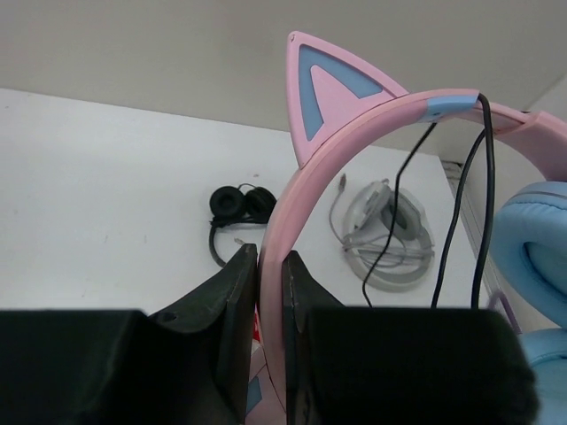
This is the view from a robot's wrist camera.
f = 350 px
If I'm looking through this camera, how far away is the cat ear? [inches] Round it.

5 inches

